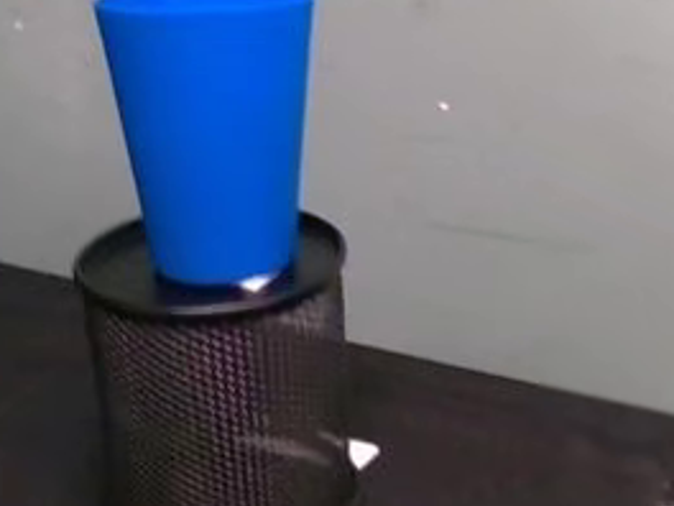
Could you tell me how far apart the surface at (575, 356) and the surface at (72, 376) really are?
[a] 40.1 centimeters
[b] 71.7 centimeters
[a]
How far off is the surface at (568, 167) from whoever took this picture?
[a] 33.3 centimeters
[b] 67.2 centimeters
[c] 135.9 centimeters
[b]
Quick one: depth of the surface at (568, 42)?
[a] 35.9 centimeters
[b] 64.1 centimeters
[b]
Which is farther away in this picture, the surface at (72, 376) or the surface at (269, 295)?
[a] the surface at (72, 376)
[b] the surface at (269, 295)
[a]
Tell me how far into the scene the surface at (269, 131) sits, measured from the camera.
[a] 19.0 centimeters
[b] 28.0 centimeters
[b]
